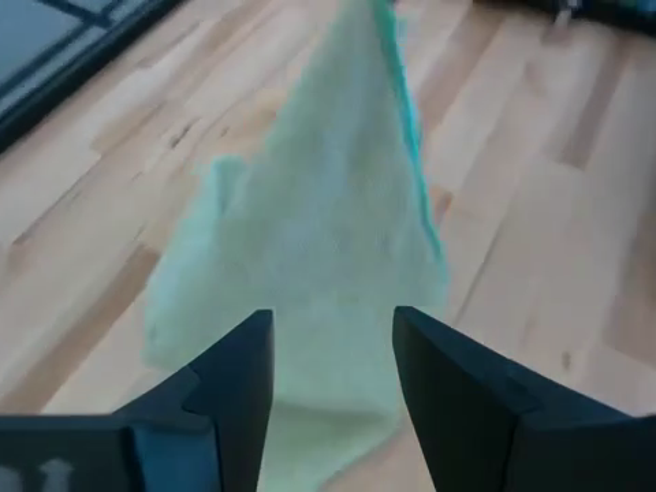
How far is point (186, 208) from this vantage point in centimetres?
38.1

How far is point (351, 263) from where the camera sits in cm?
35.8

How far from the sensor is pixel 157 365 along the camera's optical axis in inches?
12.21

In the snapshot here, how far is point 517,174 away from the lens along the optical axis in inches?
15.93

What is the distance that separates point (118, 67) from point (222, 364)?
0.51 meters

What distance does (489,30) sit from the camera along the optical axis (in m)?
0.51

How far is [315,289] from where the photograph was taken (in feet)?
1.13

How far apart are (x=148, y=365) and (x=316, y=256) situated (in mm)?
152

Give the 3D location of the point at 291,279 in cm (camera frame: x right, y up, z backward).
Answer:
(-2.9, -2.6, -34.7)

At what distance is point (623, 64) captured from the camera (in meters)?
0.48

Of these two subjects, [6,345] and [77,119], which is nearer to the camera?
[6,345]

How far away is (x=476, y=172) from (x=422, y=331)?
34.3 centimetres

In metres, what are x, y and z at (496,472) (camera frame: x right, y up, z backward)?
(0.024, -0.032, -0.064)

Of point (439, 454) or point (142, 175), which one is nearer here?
point (439, 454)

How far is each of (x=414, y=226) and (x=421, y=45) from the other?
0.24m

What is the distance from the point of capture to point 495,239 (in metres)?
0.37

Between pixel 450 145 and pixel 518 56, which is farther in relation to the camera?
pixel 518 56
